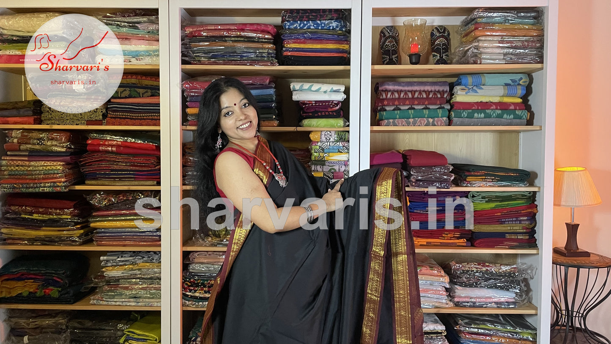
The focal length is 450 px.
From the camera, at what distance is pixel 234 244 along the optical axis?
1.66 m

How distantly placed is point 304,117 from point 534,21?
1.34m

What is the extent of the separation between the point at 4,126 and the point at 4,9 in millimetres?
646

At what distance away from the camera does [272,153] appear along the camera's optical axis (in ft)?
5.82

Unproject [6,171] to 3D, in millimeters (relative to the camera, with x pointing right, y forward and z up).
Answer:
(-1664, 2475, 5)

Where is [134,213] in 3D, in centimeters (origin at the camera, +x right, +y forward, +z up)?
(-97, 252, -23)

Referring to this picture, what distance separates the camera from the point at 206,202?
1846 millimetres

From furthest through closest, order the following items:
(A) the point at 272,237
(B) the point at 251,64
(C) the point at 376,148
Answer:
(C) the point at 376,148, (B) the point at 251,64, (A) the point at 272,237

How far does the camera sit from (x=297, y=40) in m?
2.42

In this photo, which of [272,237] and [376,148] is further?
[376,148]

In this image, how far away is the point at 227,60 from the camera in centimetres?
241

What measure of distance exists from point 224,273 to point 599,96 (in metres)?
2.58

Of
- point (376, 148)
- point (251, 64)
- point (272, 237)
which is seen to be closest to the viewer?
point (272, 237)

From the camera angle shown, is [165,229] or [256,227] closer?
[256,227]

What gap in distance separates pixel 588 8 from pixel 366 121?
1.68 metres

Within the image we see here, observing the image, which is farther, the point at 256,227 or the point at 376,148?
the point at 376,148

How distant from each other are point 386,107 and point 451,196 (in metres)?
0.64

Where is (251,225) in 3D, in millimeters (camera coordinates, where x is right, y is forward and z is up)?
(-199, 1649, -199)

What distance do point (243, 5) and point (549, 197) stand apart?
1938 millimetres

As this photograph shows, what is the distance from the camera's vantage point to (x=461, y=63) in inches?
101

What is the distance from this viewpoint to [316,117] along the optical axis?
97.1 inches

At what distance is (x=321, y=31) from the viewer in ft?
7.89

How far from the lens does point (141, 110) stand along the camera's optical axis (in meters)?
2.45
